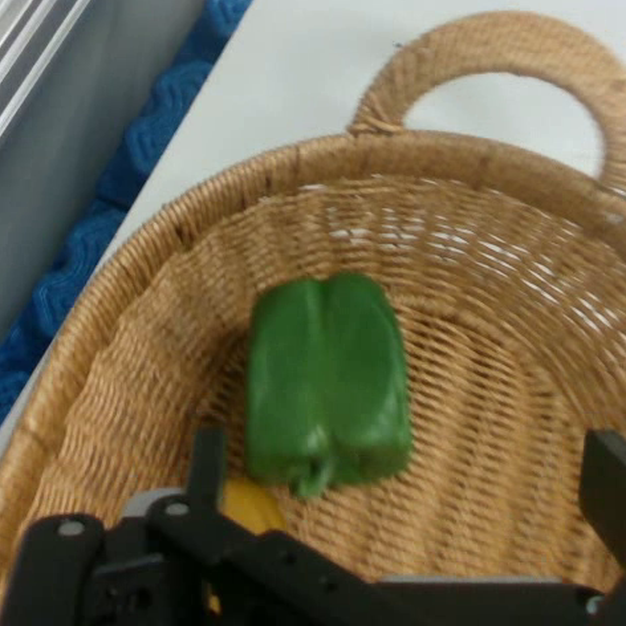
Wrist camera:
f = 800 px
Operator: Let's figure out how wide the green pepper is. Answer in mm.
Robot: 59
Operator: How far from the camera would you say the green pepper is? Answer in mm.
Robot: 290
Operator: What's the camera's distance to the yellow fruit? Answer in mm.
Robot: 290
